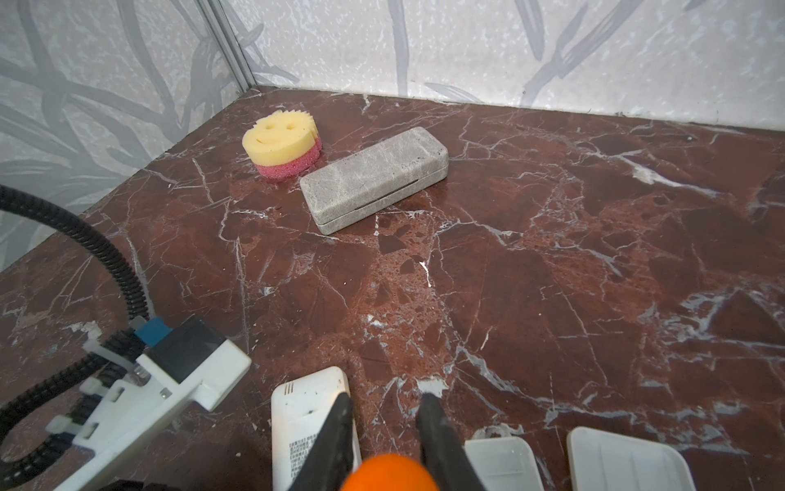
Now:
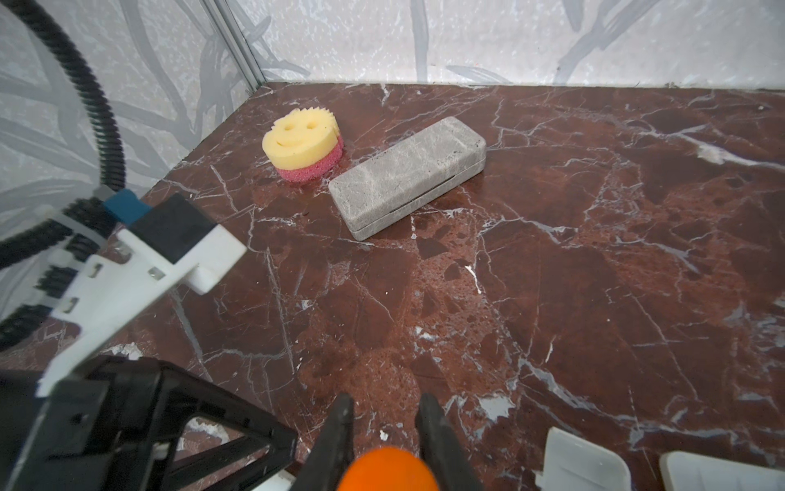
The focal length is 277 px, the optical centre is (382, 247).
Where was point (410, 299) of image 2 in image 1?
[366, 290]
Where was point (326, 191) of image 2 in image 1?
[299, 187]
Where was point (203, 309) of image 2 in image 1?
[168, 292]
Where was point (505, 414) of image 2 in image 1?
[439, 394]
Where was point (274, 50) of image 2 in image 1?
[266, 55]
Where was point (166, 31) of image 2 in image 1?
[160, 28]
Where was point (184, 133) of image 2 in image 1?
[170, 127]
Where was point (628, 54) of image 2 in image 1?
[583, 84]
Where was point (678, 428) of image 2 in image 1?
[588, 410]
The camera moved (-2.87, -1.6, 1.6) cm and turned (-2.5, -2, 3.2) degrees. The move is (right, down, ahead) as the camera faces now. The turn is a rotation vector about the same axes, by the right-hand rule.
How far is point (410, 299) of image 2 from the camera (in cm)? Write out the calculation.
In image 1: (366, 290)
Lens distortion: small
Without the rotation = (366, 290) rotated by (2.5, 2, -3.2) degrees = (378, 278)
Shift in x = 378 - 410 = -32 px
Pixels from centre = 378 - 382 = -4 px
Depth = (focal length · move right - pixels from centre · move ahead) / shift = (277 · (-2.87) - (-4) · 1.6) / (-32) = (-794.99 - (-6.4)) / (-32) = -788.59 / (-32) = 24.6 cm
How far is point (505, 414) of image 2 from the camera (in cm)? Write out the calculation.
In image 1: (439, 394)
Lens distortion: small, but non-square pixels can throw off triangulation
Estimated depth ≈ 18.1 cm
